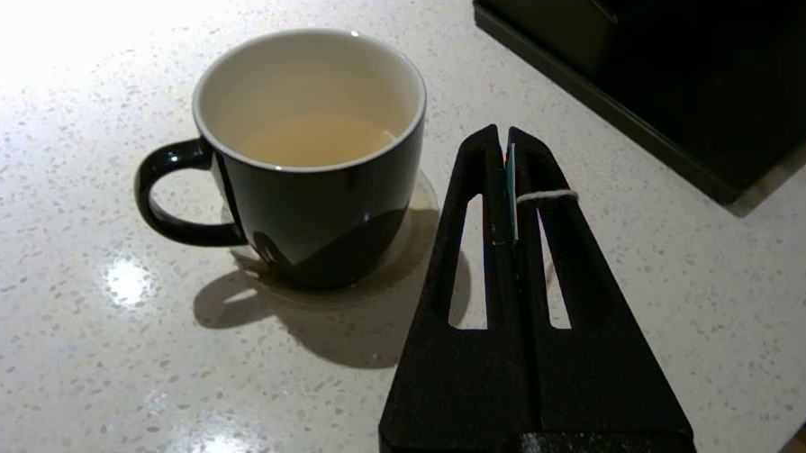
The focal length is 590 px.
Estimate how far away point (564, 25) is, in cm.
38.7
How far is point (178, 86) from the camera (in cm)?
37.3
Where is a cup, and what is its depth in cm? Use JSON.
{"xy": [302, 78], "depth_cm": 26.8}
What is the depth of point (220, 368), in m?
0.25
